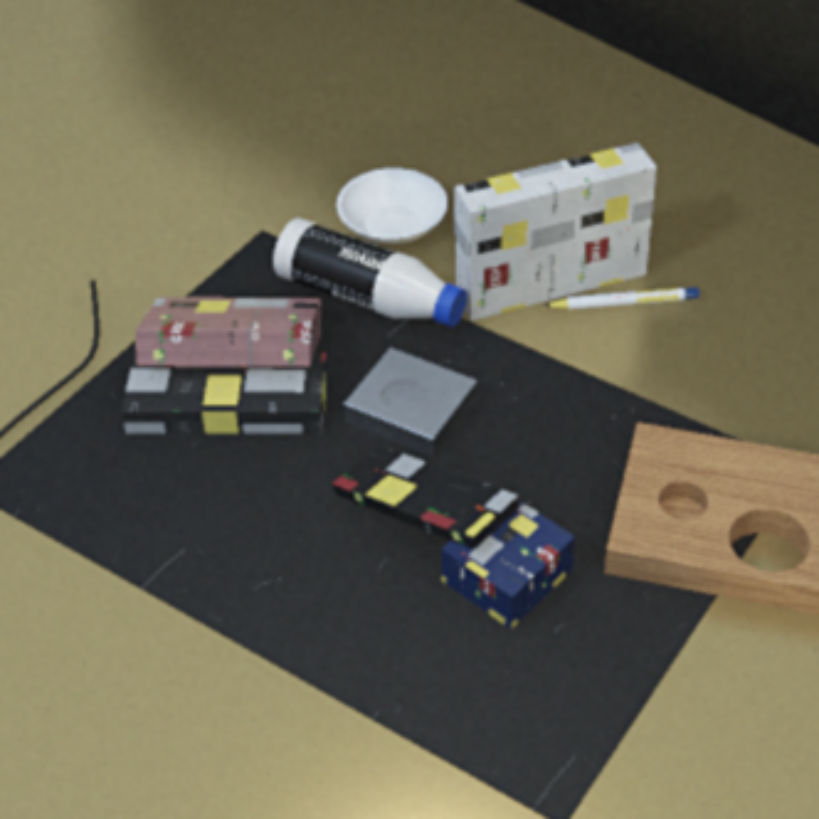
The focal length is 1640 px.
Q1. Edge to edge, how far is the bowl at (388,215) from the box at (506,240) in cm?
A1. 6 cm.

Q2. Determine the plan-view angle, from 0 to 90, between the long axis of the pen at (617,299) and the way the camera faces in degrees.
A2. 86°.

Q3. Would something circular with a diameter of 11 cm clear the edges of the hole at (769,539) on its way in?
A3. No.

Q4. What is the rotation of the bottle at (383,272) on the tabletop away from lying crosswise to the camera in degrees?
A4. 29°.

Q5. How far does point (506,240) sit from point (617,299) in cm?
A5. 11 cm.

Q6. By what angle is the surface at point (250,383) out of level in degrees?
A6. 0°.

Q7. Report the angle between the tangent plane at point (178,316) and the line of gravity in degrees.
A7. 64°.

